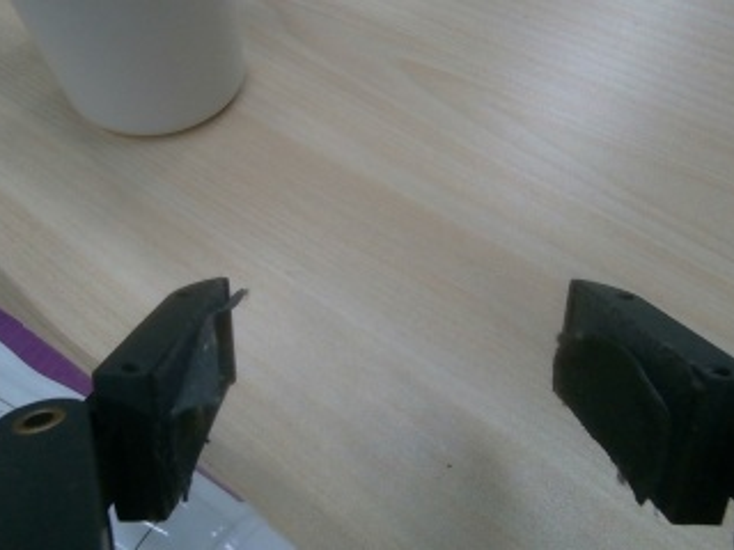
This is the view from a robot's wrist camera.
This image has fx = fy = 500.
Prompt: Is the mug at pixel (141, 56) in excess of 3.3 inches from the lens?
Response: Yep

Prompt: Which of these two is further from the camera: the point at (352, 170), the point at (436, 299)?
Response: The point at (352, 170)

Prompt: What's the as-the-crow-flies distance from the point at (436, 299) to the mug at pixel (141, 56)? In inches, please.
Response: 5 inches

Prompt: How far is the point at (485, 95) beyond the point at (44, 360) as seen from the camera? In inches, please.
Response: 3 inches

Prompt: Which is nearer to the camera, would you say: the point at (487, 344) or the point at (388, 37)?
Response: The point at (487, 344)

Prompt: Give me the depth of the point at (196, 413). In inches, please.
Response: 3 inches

